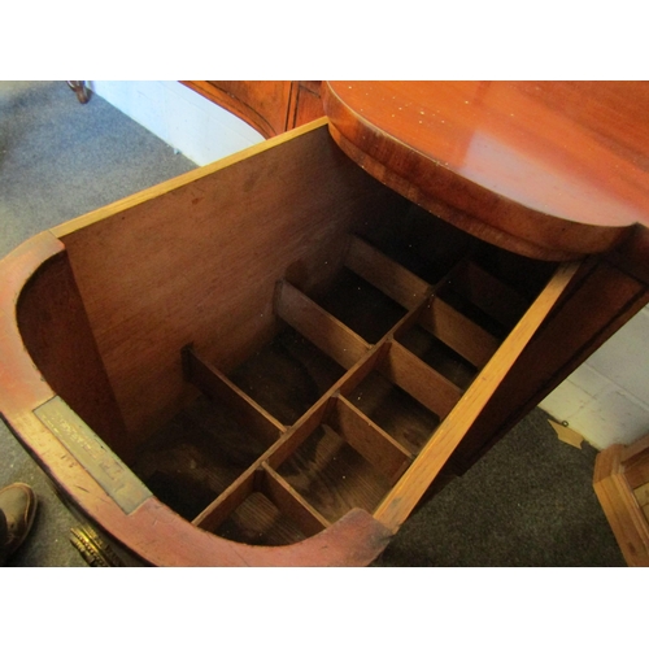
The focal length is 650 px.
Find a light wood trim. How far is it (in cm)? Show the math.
Location: (179, 182)
Edge pixels: (49, 231), (327, 120)
Span in pixels = √((327 − 49)² + (231 − 120)²) = 299 px
Actual span ≈ 30.3 cm
Distance = focal length × actual span ÷ span in pixels = 650 × 30.3 ÷ 299 = 65.9 cm
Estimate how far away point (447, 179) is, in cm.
69.9
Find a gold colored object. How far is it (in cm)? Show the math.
Location: (94, 548)
Edge pixels: (72, 528), (122, 566)
Span in pixels = √((122 − 72)² + (566 − 528)²) = 63 px
Actual span ≈ 7.1 cm
Distance = focal length × actual span ÷ span in pixels = 650 × 7.1 ÷ 63 = 73.3 cm
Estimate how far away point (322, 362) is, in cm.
101.3
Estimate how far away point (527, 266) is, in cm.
107.6
